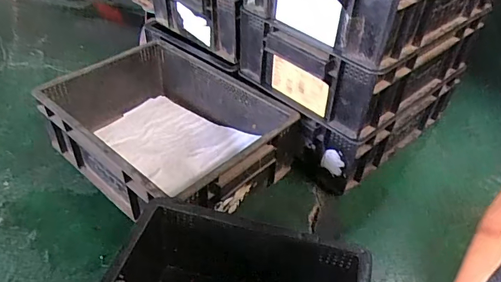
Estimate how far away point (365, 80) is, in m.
0.617
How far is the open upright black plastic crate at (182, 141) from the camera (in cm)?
65.8
